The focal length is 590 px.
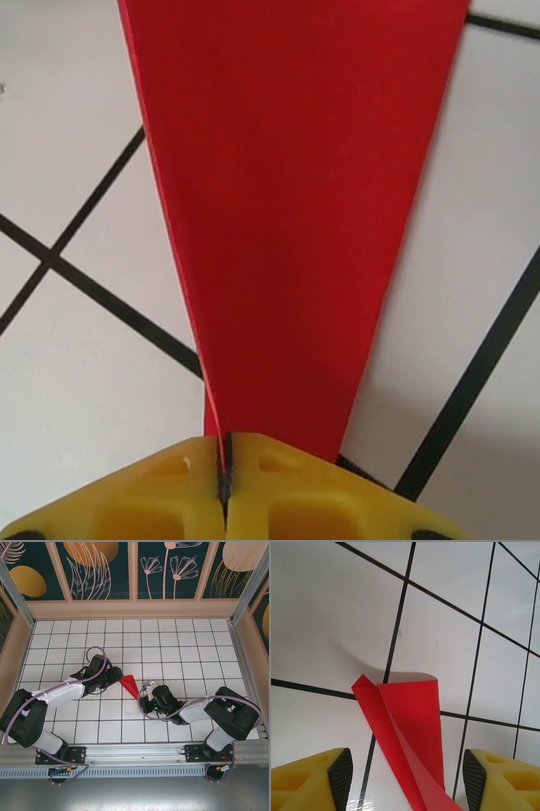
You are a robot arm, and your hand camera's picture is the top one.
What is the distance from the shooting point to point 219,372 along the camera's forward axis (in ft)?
0.350

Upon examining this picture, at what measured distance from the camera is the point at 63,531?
0.063 meters

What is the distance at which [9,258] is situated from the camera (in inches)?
5.99

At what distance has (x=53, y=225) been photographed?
152 mm

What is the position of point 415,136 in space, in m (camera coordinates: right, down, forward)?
(0.031, -0.029, 0.130)

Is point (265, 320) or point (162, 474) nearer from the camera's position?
point (162, 474)

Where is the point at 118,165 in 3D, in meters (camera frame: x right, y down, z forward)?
(-0.040, -0.028, 0.153)

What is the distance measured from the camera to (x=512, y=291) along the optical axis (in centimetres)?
11.4

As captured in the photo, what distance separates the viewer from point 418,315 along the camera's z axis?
117 mm

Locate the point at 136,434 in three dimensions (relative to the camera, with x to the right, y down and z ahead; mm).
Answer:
(-29, 35, 124)

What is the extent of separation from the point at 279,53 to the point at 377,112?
2.8cm

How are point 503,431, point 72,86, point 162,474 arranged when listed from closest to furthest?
point 162,474
point 503,431
point 72,86

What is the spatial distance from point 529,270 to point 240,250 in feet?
0.178

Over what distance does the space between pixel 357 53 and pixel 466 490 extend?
0.315 feet

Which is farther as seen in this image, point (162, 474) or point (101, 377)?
point (101, 377)

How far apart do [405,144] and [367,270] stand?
3.0 centimetres

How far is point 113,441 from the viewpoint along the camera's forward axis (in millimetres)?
124

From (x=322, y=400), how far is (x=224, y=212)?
0.137ft

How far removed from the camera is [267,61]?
138 millimetres

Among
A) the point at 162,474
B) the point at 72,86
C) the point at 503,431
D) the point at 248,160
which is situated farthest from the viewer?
the point at 72,86

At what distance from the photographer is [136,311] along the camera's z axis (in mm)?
135

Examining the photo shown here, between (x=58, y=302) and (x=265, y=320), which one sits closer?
(x=265, y=320)

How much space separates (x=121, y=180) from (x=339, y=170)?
0.058m
